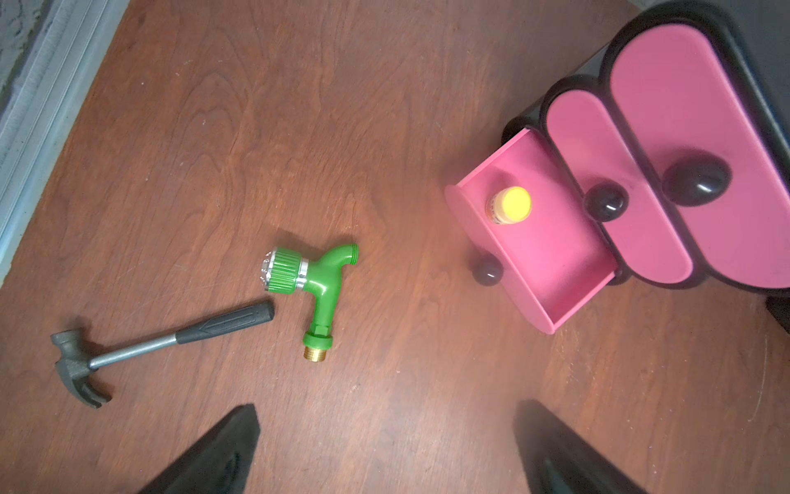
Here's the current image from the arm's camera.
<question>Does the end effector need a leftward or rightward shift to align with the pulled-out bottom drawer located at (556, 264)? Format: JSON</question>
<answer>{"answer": "right"}</answer>
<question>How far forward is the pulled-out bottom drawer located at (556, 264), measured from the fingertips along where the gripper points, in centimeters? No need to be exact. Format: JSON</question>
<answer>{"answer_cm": 21}</answer>
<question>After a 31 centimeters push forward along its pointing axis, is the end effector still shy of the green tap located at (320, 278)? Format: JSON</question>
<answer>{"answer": false}</answer>
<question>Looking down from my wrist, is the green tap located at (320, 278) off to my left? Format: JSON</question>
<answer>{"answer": true}</answer>
